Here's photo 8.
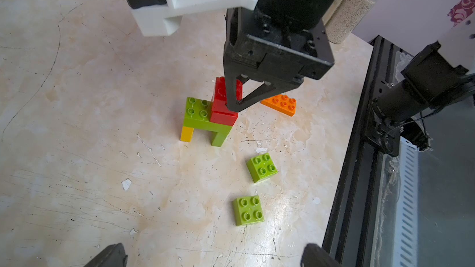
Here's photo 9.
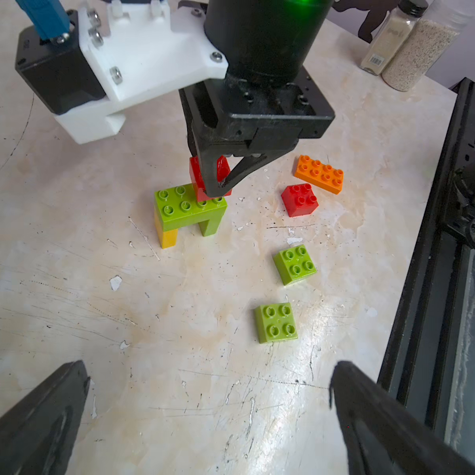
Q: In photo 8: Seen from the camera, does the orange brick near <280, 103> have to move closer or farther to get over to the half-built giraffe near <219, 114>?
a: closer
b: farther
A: a: closer
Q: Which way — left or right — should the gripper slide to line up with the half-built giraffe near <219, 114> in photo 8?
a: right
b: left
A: a: right
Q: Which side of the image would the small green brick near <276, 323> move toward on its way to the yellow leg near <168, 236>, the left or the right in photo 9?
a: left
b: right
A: a: left
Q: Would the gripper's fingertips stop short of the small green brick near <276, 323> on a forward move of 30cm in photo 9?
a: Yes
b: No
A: b: No
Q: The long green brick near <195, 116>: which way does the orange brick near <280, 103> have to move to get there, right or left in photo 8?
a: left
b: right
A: a: left
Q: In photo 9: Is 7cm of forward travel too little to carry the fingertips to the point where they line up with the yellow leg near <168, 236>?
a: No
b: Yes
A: b: Yes
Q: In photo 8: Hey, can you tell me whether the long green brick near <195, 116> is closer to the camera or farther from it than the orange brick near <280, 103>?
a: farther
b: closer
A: b: closer
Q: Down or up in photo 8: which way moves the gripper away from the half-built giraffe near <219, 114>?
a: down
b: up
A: a: down
